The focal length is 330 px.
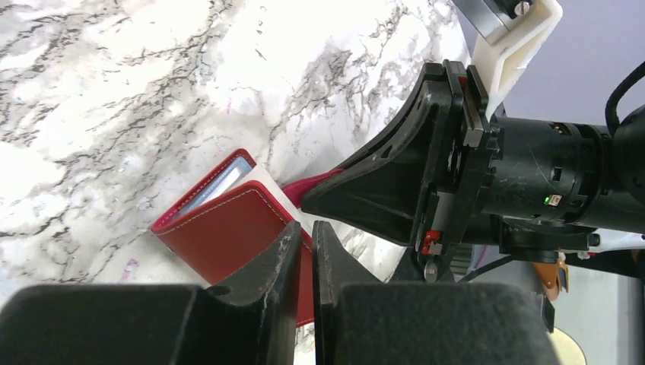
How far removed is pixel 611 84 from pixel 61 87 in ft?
2.221

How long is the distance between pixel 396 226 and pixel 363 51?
0.662 feet

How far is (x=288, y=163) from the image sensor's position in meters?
0.254

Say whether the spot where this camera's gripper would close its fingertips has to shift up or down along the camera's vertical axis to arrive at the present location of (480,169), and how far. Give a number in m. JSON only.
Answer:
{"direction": "up", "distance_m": 0.027}

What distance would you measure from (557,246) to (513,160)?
0.218 metres

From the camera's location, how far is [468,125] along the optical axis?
0.143 meters

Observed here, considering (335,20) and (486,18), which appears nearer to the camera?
(486,18)

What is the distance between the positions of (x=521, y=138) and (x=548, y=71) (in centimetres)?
49.3

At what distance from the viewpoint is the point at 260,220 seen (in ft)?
0.500

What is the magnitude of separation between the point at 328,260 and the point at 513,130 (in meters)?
0.133

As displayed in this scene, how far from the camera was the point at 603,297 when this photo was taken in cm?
207.0

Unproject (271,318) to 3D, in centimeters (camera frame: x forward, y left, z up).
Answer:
(6.2, 1.0, -2.5)

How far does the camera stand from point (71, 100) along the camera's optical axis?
6.25 inches

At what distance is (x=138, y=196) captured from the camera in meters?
0.178

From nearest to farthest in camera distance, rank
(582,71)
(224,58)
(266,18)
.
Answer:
(224,58), (266,18), (582,71)

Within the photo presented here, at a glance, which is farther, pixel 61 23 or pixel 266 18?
pixel 266 18

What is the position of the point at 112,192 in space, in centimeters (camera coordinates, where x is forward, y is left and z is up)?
(16.9, 11.0, -0.3)

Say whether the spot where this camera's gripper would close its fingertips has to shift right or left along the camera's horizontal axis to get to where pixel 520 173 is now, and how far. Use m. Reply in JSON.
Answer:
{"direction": "right", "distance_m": 0.106}

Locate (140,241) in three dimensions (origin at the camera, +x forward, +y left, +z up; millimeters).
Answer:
(177, 101, -30)

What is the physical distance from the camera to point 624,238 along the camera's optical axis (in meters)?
0.302

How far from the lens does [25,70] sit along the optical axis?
0.484ft

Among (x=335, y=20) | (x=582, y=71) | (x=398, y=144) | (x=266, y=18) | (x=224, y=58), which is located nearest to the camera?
(x=398, y=144)

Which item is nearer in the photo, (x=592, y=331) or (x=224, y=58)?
(x=224, y=58)

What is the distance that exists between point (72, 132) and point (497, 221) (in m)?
0.391

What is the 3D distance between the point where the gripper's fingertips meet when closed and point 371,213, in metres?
0.075

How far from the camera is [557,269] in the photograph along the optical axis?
73.7 cm

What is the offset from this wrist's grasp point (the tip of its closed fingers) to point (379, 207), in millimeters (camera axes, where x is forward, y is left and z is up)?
(60, -41, 5)
